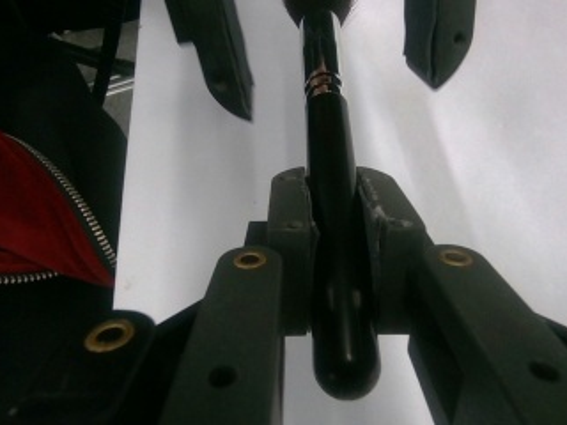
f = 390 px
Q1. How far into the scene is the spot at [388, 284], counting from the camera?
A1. about 6.8cm

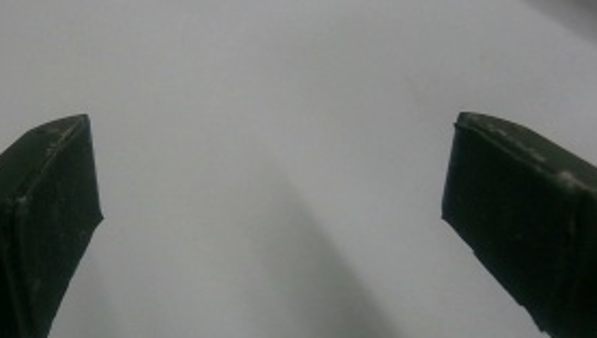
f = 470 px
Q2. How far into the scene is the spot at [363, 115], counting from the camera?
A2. about 18.9cm

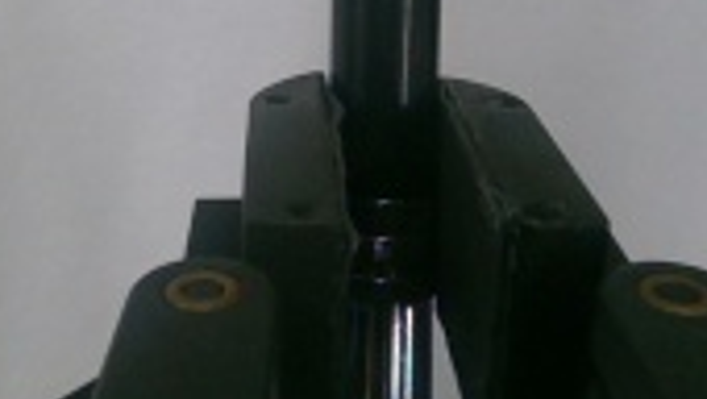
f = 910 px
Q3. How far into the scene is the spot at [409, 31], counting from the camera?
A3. about 9.1cm

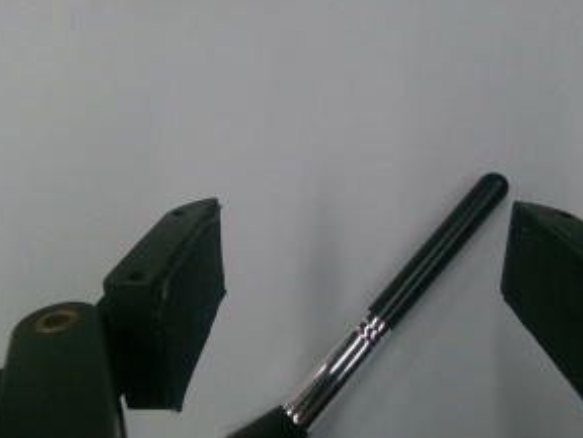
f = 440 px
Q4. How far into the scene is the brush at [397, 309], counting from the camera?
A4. about 15.9cm

